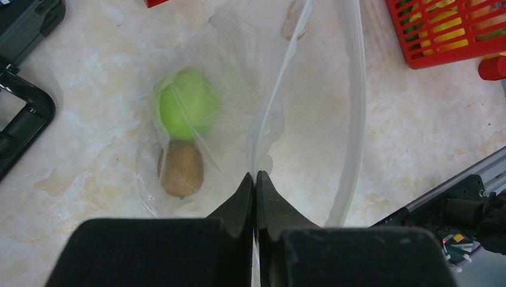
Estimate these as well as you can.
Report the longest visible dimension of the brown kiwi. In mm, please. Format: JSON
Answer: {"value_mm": 69}
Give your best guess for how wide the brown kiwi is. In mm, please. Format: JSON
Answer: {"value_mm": 49}
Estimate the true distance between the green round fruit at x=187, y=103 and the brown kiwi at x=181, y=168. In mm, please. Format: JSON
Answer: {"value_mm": 77}
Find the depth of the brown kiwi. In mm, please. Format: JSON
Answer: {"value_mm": 303}
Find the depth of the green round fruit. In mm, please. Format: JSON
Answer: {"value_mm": 287}
